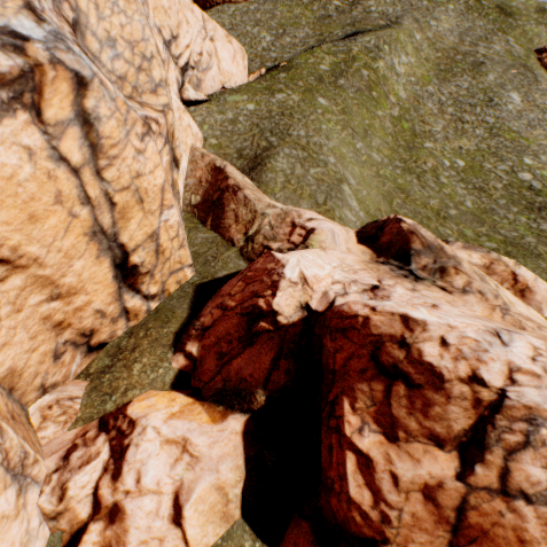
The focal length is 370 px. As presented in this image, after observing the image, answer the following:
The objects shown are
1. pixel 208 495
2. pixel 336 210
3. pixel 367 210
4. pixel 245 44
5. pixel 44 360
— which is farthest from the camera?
pixel 245 44

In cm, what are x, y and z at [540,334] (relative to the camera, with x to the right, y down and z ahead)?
(1066, 244, 1555)

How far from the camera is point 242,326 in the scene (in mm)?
15641

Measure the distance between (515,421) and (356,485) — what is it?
15.8ft

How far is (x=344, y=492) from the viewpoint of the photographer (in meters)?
11.0

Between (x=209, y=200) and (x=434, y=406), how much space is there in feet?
59.2

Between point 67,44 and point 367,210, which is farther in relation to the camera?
point 367,210

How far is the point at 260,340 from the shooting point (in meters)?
14.7

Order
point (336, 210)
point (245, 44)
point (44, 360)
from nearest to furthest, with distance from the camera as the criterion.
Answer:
point (44, 360) < point (336, 210) < point (245, 44)

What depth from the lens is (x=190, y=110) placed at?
30.4 meters

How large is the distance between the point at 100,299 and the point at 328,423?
32.6ft

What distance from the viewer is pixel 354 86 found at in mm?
38840

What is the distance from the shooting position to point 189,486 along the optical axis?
11.7m

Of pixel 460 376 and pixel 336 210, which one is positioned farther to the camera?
pixel 336 210

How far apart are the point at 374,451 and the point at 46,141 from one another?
13418 mm

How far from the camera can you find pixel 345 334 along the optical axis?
499 inches

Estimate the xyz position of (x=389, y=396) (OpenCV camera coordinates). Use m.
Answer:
(3.63, 3.90, 11.96)

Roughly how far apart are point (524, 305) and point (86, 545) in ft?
78.3

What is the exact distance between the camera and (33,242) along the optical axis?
10769 millimetres

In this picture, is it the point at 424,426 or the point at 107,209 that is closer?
the point at 424,426

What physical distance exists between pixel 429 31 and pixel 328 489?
6671 centimetres

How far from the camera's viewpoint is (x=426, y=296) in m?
18.2

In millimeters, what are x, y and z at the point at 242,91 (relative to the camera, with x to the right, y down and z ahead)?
(-3037, -17192, 34437)
